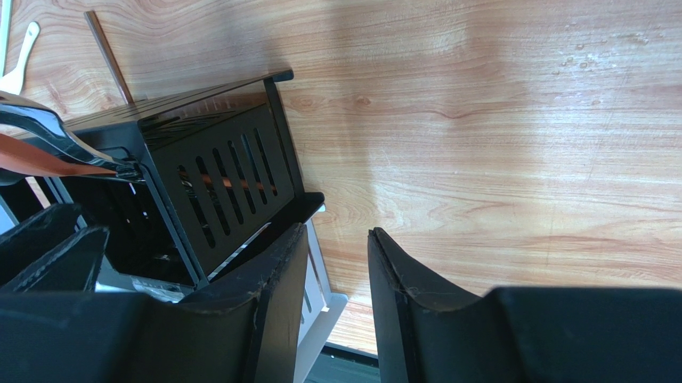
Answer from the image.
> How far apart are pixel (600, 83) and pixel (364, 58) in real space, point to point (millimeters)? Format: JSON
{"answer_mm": 133}
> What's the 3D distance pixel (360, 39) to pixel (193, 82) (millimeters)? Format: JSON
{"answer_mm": 156}
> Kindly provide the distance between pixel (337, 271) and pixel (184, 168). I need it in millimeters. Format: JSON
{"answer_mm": 188}
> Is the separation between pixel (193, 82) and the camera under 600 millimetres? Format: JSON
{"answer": true}
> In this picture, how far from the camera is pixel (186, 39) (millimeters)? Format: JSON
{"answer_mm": 276}
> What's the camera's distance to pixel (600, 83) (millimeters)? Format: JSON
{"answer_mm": 179}
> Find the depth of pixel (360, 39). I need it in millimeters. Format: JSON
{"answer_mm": 220}
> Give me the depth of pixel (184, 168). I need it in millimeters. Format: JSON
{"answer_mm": 177}
